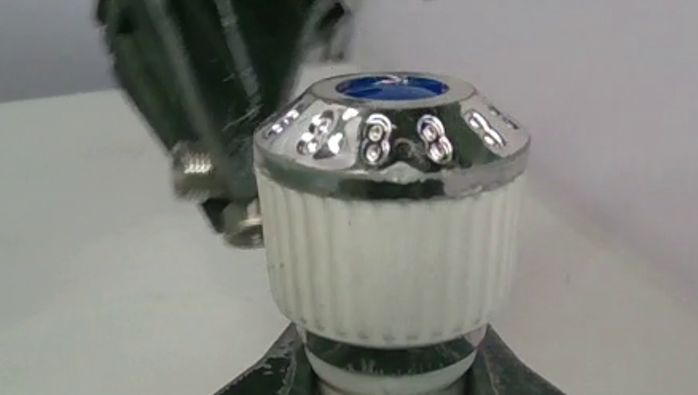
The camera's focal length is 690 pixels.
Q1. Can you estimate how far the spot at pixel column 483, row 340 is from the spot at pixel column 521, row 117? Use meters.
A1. 0.772 meters

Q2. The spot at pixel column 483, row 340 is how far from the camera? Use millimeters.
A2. 114 millimeters

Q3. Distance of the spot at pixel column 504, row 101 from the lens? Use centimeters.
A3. 86.4 centimeters

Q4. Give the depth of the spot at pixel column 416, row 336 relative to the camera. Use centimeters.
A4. 9.0 centimeters

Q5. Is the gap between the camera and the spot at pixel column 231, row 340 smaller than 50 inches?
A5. yes

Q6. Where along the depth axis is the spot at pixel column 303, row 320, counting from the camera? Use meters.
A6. 0.095 meters

